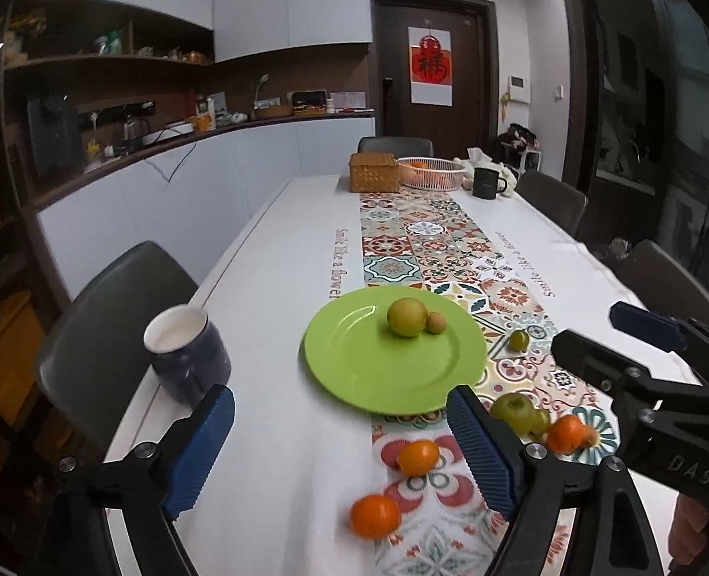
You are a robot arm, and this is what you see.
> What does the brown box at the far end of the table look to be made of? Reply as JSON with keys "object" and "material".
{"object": "brown box", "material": "woven wicker"}
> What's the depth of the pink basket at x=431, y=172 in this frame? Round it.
Roughly 93 cm from the viewpoint.
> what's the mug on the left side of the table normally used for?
drinking hot beverages
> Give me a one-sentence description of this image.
A gripper's jaws reach over a long white dining table with a patterned runner, a green plate, scattered fruit and mugs, with kitchen cabinets and a door in the background.
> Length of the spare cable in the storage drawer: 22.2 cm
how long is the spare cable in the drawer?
22.2 cm
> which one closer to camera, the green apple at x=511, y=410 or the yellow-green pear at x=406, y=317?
It's the green apple.
